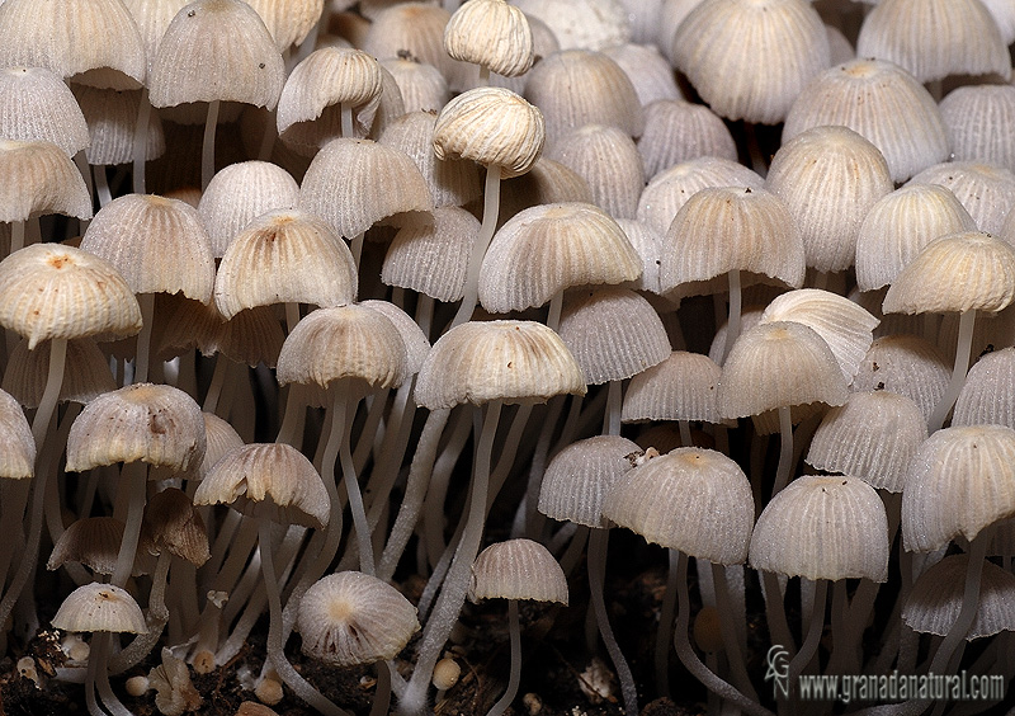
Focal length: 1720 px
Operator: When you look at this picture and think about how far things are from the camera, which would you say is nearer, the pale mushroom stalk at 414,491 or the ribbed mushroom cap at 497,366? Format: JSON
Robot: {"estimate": "ribbed mushroom cap"}
